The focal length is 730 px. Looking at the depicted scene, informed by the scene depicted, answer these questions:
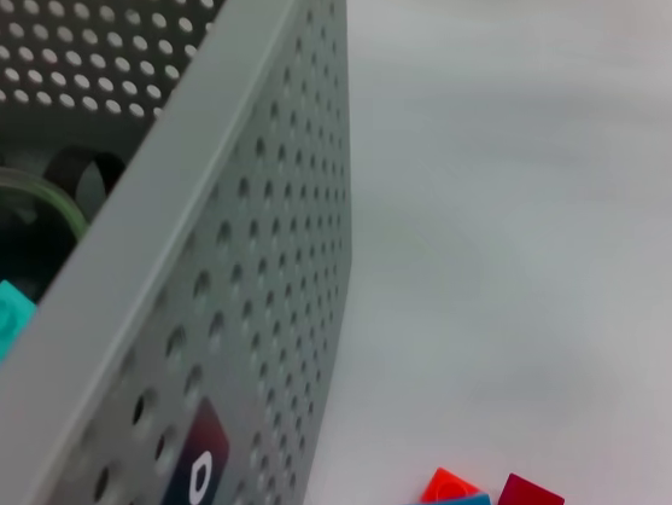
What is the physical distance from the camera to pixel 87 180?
0.627ft

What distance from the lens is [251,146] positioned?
0.122m

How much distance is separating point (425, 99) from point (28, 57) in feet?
0.541

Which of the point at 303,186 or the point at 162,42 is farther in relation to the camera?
the point at 162,42

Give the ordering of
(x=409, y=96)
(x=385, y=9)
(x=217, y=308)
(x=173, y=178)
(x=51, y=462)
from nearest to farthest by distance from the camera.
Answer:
1. (x=51, y=462)
2. (x=173, y=178)
3. (x=217, y=308)
4. (x=409, y=96)
5. (x=385, y=9)

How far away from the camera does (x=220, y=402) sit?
12.2 cm

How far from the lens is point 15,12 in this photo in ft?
0.859

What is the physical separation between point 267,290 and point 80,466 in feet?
0.211

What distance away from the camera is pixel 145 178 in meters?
0.084

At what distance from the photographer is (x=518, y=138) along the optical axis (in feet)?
1.021

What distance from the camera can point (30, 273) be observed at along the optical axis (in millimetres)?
194

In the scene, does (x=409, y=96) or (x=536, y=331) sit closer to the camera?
(x=536, y=331)

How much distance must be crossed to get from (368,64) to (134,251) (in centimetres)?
29.0

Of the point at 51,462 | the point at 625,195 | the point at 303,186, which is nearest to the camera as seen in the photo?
the point at 51,462

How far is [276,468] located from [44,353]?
0.105 m

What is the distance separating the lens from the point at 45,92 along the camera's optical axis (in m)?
0.286

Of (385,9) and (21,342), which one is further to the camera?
(385,9)

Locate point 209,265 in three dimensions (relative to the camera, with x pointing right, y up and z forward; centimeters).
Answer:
(-1.9, -0.2, 10.9)

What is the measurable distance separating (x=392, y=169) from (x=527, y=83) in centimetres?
8.1

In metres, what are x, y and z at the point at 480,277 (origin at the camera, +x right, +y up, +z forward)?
(0.052, -0.009, 0.265)

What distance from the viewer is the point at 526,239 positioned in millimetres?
275

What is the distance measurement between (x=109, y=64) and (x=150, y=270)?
0.215 metres

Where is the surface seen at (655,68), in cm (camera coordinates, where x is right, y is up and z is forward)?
(14.3, 8.3, 33.5)
